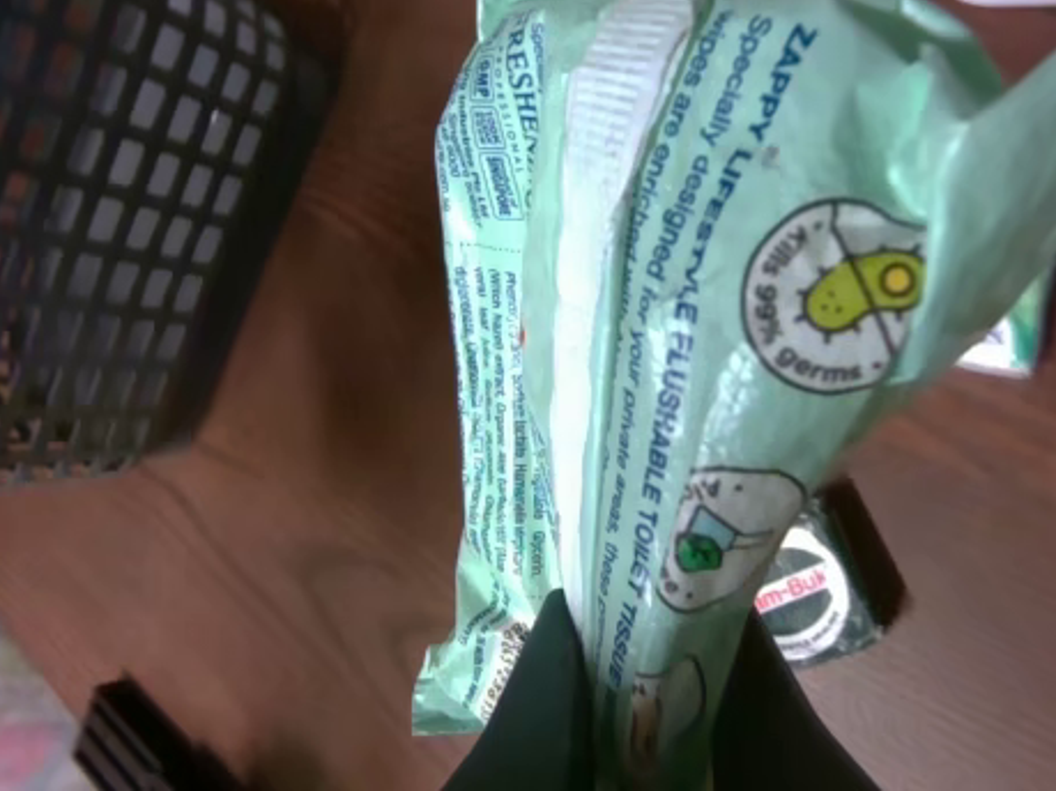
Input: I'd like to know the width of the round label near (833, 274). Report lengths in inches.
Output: 0.5
